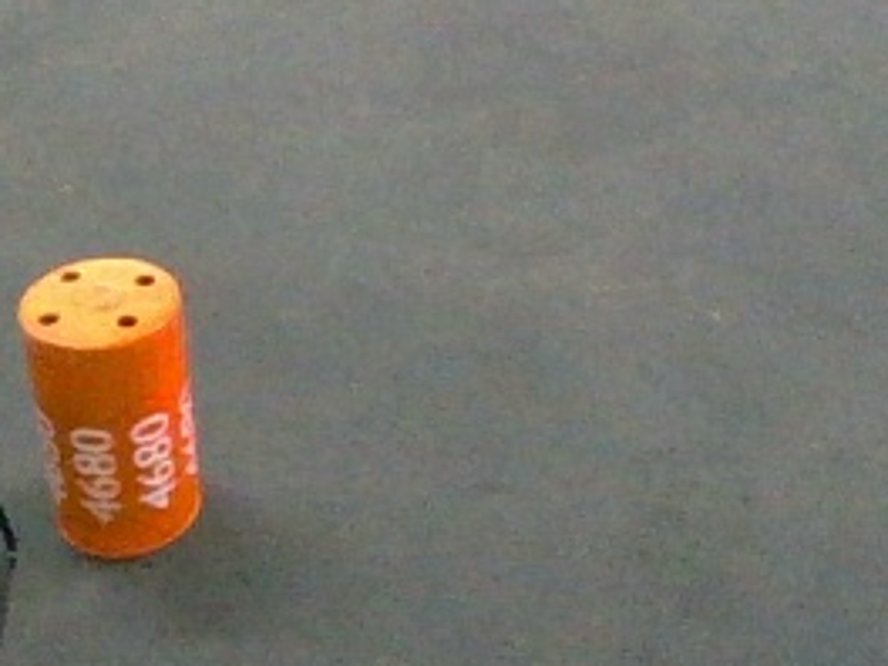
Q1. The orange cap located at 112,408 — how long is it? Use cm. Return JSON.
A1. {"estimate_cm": 8.9}

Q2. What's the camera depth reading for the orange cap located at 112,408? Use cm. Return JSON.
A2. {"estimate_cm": 37.6}

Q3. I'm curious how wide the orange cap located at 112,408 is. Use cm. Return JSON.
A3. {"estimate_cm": 4.3}

